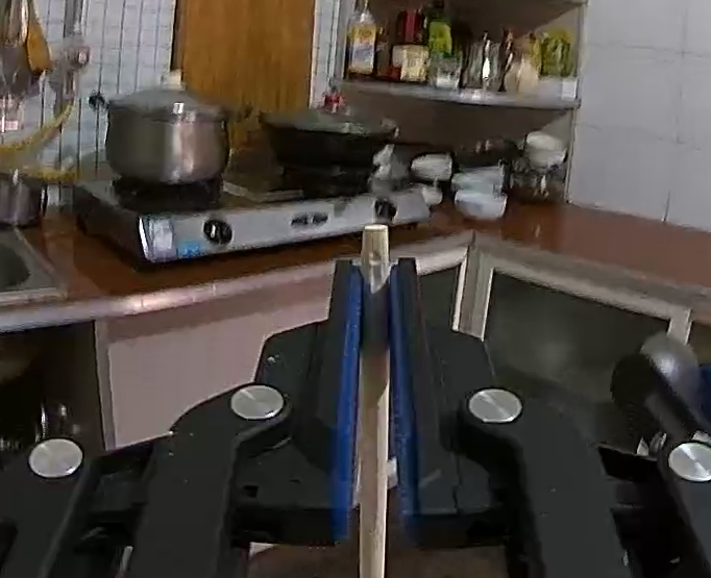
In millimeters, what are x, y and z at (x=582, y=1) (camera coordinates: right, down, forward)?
(693, -841, 1717)

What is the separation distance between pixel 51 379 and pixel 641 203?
160.3cm

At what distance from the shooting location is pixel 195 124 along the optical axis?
113.2 centimetres

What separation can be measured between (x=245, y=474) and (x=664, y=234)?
5.644 feet

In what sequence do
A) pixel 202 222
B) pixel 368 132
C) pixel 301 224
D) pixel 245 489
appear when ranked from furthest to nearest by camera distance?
pixel 368 132 > pixel 301 224 > pixel 202 222 > pixel 245 489

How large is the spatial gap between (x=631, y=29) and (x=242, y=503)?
194.3 cm

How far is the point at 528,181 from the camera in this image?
1.87 metres

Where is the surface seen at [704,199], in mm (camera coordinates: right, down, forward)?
(984, -207, 1627)

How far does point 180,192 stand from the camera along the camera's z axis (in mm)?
1199

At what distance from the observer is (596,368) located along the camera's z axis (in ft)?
4.52

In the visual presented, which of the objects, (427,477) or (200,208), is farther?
(200,208)

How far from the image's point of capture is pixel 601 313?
4.378 ft

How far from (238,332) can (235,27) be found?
2.692 feet

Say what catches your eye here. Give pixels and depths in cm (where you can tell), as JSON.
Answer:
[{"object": "pale wooden chopstick", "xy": [371, 501]}, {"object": "brown kitchen counter", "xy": [687, 261], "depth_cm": 133.3}, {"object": "gas stove", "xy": [249, 220], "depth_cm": 114.9}]

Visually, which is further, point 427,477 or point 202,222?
point 202,222

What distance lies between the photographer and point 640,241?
4.946ft

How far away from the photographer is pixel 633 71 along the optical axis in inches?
66.50

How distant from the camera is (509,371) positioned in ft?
5.16
